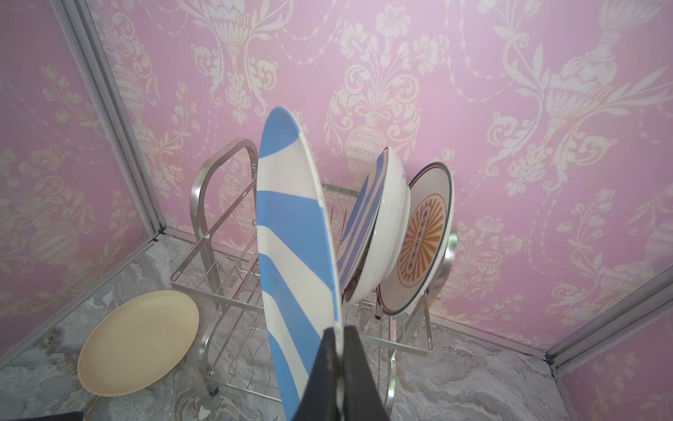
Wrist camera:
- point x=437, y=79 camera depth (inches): 14.8
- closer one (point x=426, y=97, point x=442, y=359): point x=426, y=97
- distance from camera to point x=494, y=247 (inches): 20.1
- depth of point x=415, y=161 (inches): 18.0
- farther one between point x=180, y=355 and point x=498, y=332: point x=498, y=332
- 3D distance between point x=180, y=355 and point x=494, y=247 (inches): 27.2
